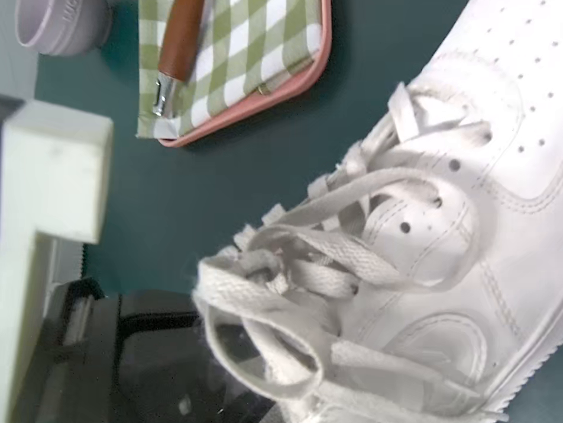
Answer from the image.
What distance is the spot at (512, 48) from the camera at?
14.9 cm
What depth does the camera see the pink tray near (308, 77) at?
29.7 cm
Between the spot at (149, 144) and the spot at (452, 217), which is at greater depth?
the spot at (149, 144)
